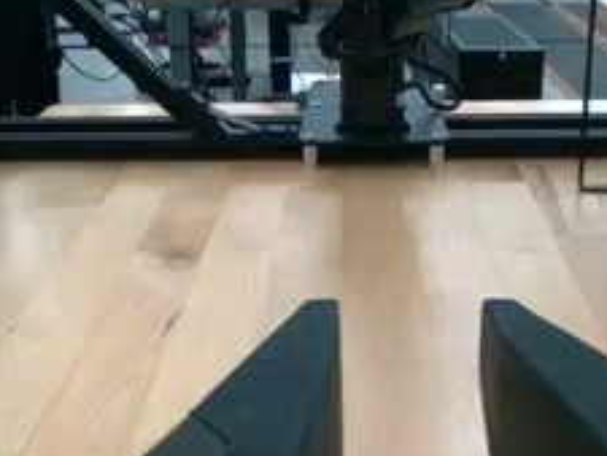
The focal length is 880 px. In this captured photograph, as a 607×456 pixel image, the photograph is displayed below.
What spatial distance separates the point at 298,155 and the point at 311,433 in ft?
2.283

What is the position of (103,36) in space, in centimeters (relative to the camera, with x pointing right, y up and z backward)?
(-17.1, 16.6, -75.8)

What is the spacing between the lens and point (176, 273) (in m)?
0.563

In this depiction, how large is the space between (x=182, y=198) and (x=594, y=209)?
312 millimetres

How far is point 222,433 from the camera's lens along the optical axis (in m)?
0.071

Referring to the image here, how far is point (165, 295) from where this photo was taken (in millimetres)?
537

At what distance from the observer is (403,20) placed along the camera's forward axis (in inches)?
27.19

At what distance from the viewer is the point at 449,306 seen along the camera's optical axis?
515 mm

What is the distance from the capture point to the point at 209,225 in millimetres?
634

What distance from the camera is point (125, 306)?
527 mm

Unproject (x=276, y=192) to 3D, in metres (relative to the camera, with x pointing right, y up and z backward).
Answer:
(-0.020, 0.028, -0.686)

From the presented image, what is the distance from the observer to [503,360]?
0.310 feet

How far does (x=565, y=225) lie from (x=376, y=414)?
0.868 feet

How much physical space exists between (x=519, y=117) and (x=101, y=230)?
1.235ft

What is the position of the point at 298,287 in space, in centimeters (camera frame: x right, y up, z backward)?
(-0.3, -3.6, -54.2)

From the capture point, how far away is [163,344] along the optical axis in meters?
0.487

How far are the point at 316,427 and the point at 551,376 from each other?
2.4 cm

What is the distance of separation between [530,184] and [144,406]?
385 millimetres
